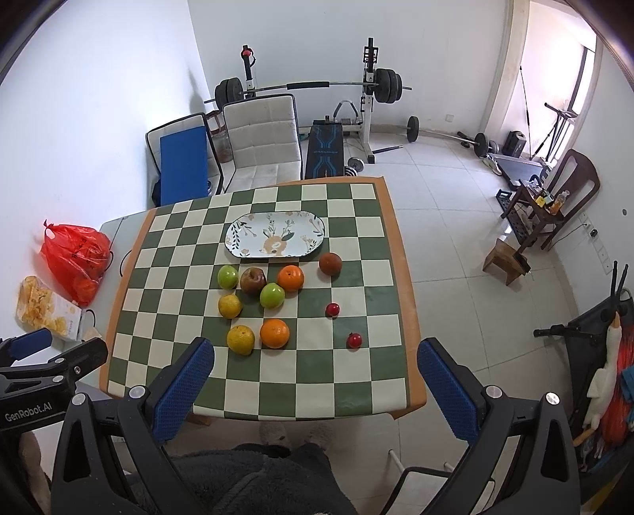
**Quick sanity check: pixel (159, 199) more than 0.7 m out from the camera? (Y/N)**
Y.

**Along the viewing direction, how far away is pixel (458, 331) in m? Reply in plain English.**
The distance from the camera to pixel (458, 331) is 1.20 m.

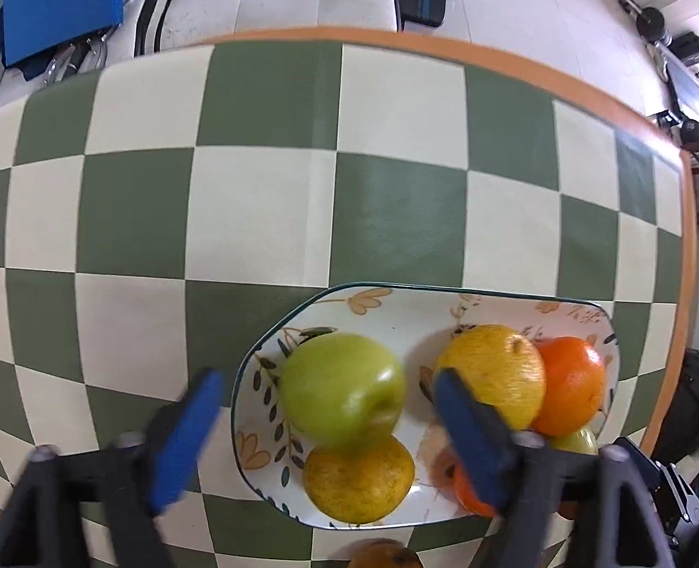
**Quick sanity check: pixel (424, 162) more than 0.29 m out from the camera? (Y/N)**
N.

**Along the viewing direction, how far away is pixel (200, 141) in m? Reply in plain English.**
The distance from the camera to pixel (200, 141) is 0.16 m.

